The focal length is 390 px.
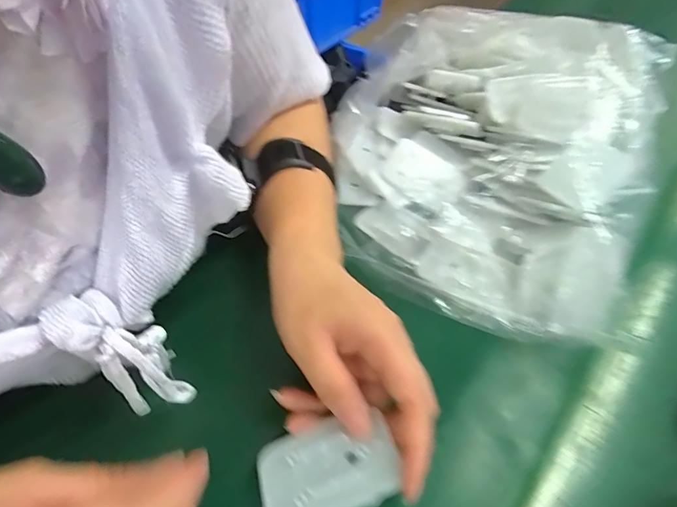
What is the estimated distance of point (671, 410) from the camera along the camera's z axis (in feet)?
0.794

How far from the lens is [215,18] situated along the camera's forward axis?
19.0cm

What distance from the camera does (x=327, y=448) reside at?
204 millimetres

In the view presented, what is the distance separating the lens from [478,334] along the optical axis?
0.826 feet

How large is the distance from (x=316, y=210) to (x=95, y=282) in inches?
5.09

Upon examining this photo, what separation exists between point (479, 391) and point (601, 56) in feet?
0.956

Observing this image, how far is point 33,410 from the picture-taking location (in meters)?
0.224

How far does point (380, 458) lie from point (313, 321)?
76 mm

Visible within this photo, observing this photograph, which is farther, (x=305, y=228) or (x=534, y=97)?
(x=534, y=97)

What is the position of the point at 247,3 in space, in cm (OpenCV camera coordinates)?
(-4.9, -13.5, 21.9)

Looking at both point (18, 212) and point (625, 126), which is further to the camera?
point (625, 126)

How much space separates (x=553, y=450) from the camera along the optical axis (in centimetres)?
21.4

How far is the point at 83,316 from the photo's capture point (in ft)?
0.598

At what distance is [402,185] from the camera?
331mm

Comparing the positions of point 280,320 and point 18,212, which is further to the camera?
point 280,320

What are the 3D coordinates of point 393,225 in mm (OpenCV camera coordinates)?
(45, -23, 320)

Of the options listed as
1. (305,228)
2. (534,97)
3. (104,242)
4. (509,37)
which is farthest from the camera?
(509,37)

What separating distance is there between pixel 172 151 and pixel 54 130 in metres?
0.046

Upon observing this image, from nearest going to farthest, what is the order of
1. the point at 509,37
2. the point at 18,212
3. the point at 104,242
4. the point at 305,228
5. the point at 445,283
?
the point at 18,212 → the point at 104,242 → the point at 305,228 → the point at 445,283 → the point at 509,37

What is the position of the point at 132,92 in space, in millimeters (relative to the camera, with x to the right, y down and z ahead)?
(-82, -64, 162)

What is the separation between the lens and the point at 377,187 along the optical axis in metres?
0.337

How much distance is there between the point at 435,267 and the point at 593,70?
20.8cm
